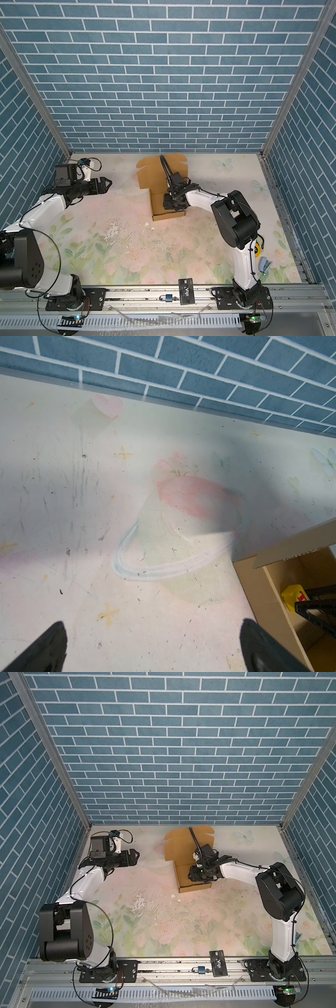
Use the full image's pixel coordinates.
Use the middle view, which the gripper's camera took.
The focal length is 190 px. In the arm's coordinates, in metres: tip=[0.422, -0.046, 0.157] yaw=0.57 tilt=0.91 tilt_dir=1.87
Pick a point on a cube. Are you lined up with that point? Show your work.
Cube: pixel (293, 594)
Going straight down, the gripper lands at: (108, 616)
Offset right in the image ~ 0.281 m
Offset up in the image ~ 0.022 m
Image right, in the arm's axes = (cos(yaw), sin(yaw)) = (cos(0.57), sin(0.57)) = (0.842, 0.540)
Image up, in the arm's axes = (-sin(yaw), cos(yaw)) = (-0.540, 0.842)
Move = offset right * image right + offset up * image up = 0.281 * (0.842, 0.540) + 0.022 * (-0.540, 0.842) = (0.225, 0.170) m
Goal = tip + move = (0.422, -0.046) + (0.225, 0.170) = (0.647, 0.124) m
Length of the move = sqrt(0.225**2 + 0.170**2) = 0.282 m
Lined up (within 0.02 m)? 0.282 >= 0.02, so no
